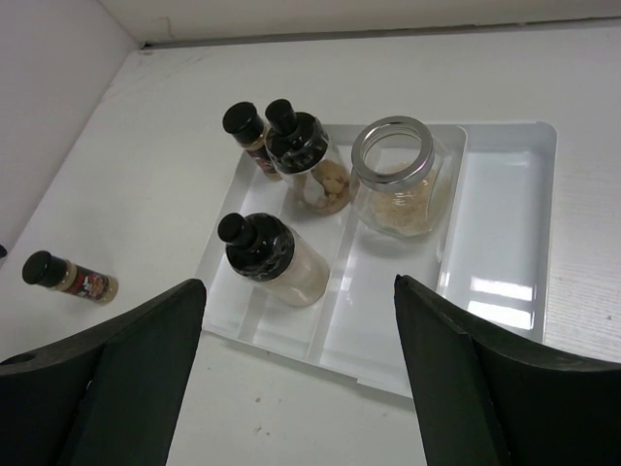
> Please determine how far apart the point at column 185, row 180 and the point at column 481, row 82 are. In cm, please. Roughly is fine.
41 cm
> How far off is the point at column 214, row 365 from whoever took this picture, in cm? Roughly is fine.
42 cm
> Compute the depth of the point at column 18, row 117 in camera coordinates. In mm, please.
626 mm
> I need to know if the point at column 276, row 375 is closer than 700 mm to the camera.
Yes
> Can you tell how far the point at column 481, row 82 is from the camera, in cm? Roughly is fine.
44 cm
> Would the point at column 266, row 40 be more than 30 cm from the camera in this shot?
Yes
